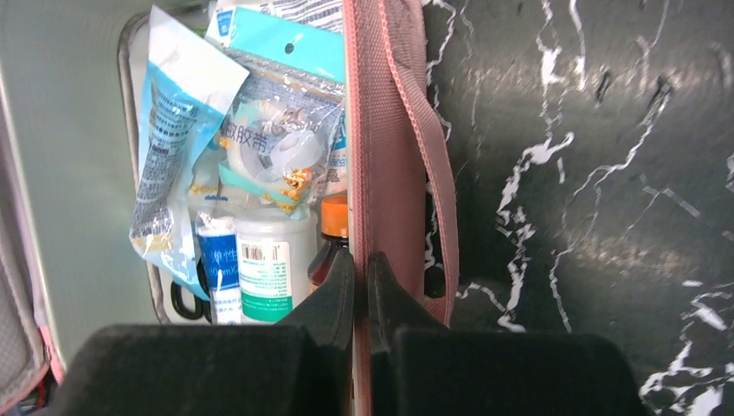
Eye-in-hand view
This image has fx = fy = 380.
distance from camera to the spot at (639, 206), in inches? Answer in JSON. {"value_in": 7}
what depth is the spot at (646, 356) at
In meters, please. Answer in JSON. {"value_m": 0.18}
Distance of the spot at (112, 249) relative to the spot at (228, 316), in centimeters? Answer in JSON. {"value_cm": 10}
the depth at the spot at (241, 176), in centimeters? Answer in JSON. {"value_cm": 20}
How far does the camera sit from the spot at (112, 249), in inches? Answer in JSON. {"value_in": 10}
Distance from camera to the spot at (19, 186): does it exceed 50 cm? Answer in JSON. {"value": false}
